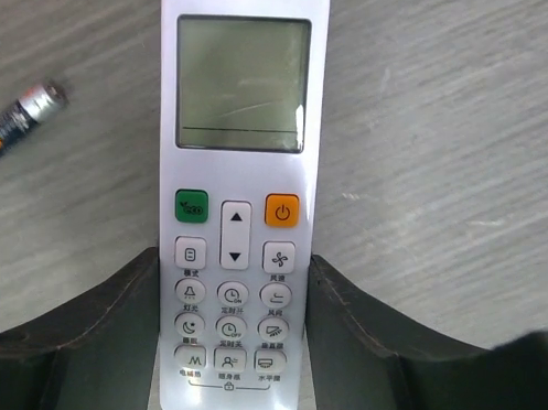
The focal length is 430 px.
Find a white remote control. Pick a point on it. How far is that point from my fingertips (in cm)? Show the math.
Where the fingertips would meet: at (232, 262), depth ≈ 14.9 cm
White remote control: at (245, 18), depth ≈ 11.5 cm
Ahead = object depth − fingertip depth = 11.5 − 14.9 = -3.4 cm
Right of the fingertips ≈ 0.4 cm
Down from the fingertips ≈ -6.9 cm
Straight-line distance = √(ahead² + right² + down²) = √((-3.4)² + 0.4² + (-6.9)²) = 7.7 cm
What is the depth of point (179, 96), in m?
0.120
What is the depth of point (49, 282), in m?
0.155
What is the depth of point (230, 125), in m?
0.121
